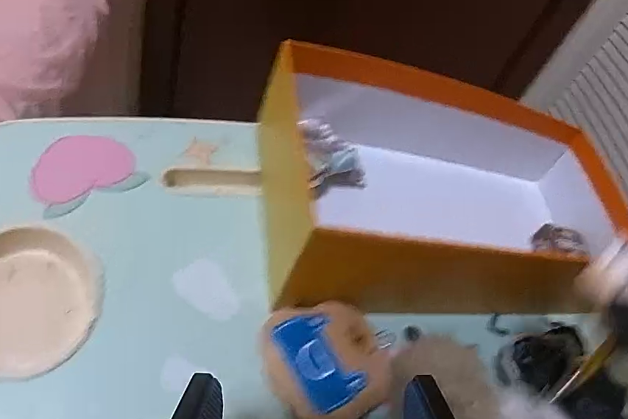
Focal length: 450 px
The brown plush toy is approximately 4.6 cm in width.
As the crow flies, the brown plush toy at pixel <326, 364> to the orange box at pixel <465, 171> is 20.8 cm.
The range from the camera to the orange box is 30.7 cm.
